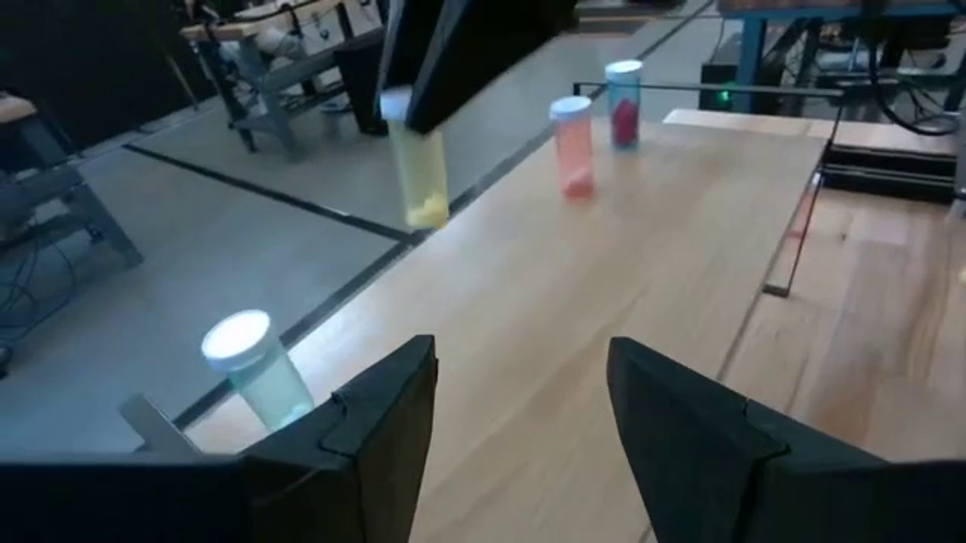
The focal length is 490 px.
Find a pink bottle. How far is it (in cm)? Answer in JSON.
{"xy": [571, 107], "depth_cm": 30.8}
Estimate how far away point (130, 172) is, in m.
3.601
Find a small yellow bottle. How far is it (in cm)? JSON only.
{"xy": [417, 150], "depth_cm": 21.8}
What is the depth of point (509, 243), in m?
0.309
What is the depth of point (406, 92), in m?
0.213
